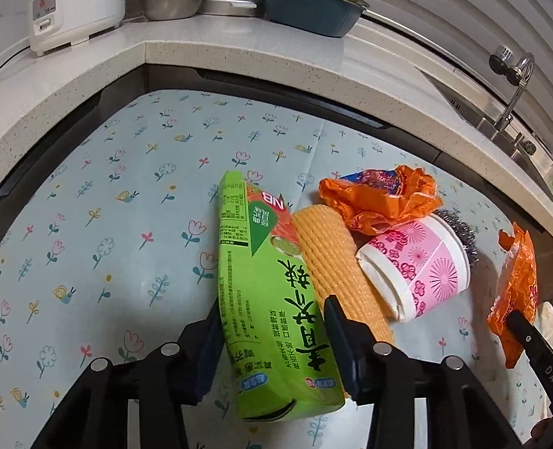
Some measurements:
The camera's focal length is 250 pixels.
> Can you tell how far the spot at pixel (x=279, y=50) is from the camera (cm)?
Roughly 30 cm.
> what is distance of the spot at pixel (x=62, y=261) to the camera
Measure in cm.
Looks like 14 cm.
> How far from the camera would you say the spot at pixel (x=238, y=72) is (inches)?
I'd estimate 12 in.
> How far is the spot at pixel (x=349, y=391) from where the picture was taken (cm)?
I'd say 7 cm.
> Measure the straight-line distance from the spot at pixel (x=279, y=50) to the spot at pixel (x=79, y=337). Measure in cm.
approx 39 cm
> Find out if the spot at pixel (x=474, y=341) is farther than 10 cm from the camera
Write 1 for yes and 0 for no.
1
